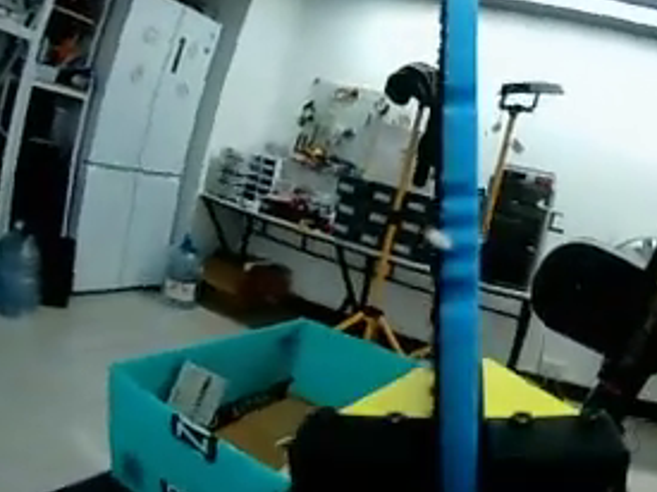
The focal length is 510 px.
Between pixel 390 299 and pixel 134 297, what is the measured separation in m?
1.749

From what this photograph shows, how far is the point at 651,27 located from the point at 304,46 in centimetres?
266.3

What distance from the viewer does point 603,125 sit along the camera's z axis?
272.4cm

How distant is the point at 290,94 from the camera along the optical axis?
154.38 inches

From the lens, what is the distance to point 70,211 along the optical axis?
284.0 cm

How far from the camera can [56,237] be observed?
2.681 m

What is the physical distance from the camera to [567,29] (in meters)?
2.818

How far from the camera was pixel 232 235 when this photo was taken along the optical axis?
3994 mm

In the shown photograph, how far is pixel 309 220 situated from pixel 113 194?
4.301ft

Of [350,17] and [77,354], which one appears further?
[350,17]

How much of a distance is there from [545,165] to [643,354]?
2949 millimetres

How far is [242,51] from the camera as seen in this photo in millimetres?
3458

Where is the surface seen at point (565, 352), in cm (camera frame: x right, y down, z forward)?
(148.7, 73.1, 295.8)

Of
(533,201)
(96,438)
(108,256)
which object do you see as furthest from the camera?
(108,256)

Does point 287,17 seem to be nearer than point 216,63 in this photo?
No

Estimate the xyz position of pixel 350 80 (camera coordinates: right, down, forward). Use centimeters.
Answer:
(13.4, -125.0, 367.7)

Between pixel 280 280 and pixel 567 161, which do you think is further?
pixel 280 280

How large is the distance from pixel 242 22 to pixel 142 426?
3.410m

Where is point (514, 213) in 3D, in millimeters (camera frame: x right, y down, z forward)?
(1020, -171, 2626)

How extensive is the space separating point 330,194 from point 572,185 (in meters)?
1.650

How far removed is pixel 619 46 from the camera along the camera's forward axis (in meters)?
2.650

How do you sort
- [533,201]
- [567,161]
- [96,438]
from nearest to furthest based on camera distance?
[96,438] → [533,201] → [567,161]

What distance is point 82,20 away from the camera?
2638 mm
